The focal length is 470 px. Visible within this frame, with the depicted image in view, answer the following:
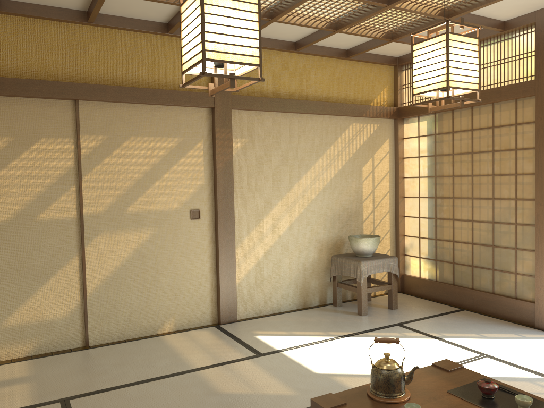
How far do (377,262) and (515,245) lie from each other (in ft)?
4.51

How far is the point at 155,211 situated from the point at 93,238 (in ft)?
2.04

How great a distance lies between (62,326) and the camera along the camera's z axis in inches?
166

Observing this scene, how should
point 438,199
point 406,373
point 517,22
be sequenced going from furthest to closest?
point 438,199, point 517,22, point 406,373

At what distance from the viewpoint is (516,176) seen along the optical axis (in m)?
4.72

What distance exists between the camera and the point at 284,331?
457 cm

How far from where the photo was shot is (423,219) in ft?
19.0

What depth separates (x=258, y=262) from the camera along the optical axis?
16.9 feet

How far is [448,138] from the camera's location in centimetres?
542

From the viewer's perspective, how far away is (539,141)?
174 inches

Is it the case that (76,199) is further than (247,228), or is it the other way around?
(247,228)

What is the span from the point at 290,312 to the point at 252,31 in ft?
13.2

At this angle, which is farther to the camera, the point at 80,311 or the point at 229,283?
the point at 229,283

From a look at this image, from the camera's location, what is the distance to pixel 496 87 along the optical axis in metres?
4.77

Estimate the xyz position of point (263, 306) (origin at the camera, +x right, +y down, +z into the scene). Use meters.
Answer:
(-0.10, 1.13, 5.18)

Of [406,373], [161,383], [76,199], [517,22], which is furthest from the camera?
[517,22]

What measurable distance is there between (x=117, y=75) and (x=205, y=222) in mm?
1639

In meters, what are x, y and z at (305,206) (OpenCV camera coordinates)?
(0.39, 0.03, 5.42)

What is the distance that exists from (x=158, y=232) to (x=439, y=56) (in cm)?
322

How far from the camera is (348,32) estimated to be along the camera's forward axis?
463 cm

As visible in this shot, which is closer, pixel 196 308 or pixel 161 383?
pixel 161 383

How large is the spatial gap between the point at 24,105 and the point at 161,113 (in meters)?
1.18

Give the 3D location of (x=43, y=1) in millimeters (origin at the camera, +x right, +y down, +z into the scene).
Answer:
(-1893, -1678, 3900)
